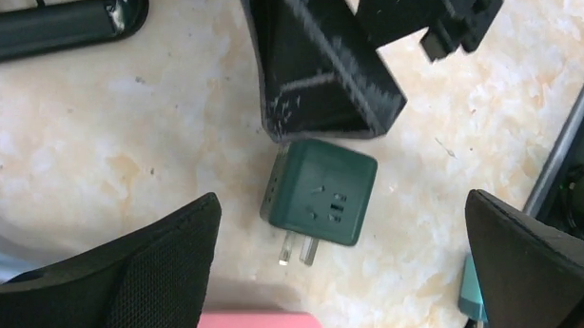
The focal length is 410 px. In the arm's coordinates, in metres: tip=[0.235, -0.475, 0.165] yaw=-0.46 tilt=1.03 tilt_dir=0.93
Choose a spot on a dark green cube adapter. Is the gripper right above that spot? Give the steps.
Dark green cube adapter: pixel (322, 175)
Going straight down, the gripper lands at: (298, 201)
Offset right in the picture ≈ 0.013 m
Offset up in the picture ≈ 0.016 m
Picture right, in the arm's axes = (cos(yaw), sin(yaw)) = (cos(-0.46), sin(-0.46)) = (0.896, -0.444)
Picture up, in the arm's axes = (-sin(yaw), cos(yaw)) = (0.444, 0.896)
Move = offset right * picture right + offset up * picture up = 0.013 * (0.896, -0.444) + 0.016 * (0.444, 0.896) = (0.019, 0.009) m
Goal = tip + move = (0.235, -0.475) + (0.019, 0.009) = (0.254, -0.466) m
Length of the move = sqrt(0.019^2 + 0.009^2) = 0.021 m
Lined up (within 0.02 m)? 0.021 >= 0.02, so no
